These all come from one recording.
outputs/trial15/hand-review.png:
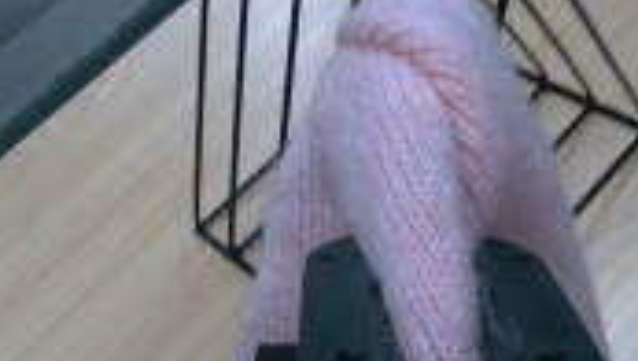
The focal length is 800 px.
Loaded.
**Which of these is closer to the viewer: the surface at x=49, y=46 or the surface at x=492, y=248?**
The surface at x=492, y=248 is closer to the camera.

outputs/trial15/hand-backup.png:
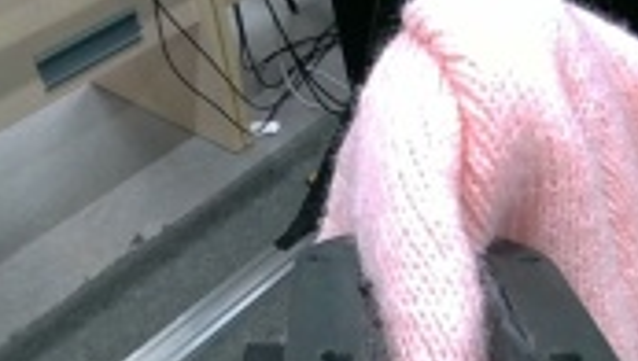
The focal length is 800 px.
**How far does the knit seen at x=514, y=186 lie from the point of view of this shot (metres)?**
About 0.106 m from the camera.

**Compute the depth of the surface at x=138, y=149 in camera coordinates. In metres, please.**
Close to 1.812 m.

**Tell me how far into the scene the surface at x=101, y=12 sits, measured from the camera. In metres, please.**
Roughly 1.421 m.

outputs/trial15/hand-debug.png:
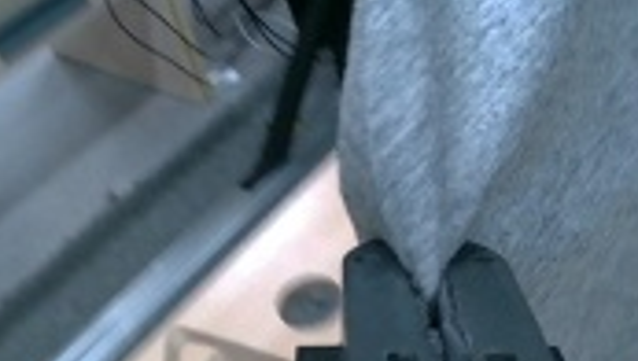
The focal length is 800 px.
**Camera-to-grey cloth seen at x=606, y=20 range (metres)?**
It's roughly 0.112 m from the lens.

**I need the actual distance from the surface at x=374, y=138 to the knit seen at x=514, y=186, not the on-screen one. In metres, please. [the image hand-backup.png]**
roughly 0.020 m

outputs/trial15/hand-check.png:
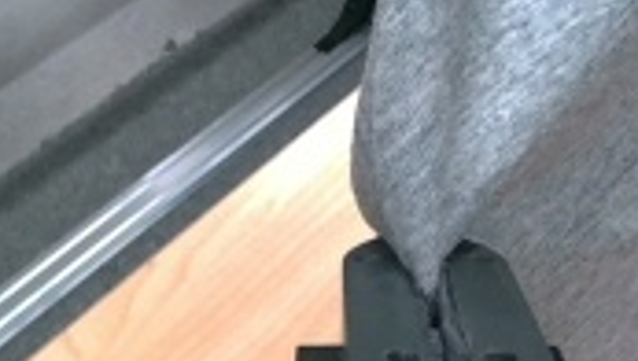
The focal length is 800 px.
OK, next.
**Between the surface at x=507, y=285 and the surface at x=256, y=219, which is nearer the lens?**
Closer: the surface at x=507, y=285

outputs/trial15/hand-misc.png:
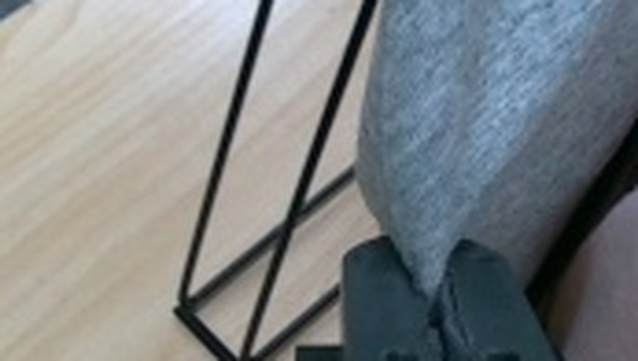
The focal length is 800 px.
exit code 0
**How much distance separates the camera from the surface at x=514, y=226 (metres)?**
Roughly 0.113 m.

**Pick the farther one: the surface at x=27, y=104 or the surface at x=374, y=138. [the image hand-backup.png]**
My answer is the surface at x=27, y=104.

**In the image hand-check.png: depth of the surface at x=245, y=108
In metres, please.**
Depth: 1.370 m.

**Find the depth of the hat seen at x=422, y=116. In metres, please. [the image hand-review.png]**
About 0.109 m.

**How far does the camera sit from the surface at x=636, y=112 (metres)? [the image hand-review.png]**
Roughly 0.425 m.

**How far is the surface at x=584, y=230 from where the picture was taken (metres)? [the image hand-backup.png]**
It's roughly 0.110 m from the lens.

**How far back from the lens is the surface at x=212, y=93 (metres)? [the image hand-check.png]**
The depth is 1.410 m.

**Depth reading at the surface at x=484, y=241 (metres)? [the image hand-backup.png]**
The depth is 0.105 m.

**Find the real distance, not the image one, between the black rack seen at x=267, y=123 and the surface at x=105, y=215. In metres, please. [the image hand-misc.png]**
I get 0.069 m.

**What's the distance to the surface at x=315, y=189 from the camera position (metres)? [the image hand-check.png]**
The camera is 0.437 m from the surface at x=315, y=189.

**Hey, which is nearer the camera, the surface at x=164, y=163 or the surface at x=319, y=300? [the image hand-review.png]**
It looks like the surface at x=319, y=300 is nearer.

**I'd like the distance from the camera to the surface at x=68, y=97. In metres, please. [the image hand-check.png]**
I'd estimate 1.456 m.

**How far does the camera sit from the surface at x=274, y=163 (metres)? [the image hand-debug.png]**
1.619 m.

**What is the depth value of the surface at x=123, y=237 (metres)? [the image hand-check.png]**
It's about 1.218 m away.

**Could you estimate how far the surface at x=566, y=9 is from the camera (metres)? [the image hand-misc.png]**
It's about 0.087 m away.

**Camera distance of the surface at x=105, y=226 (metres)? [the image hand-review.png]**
The surface at x=105, y=226 sits about 0.462 m away.

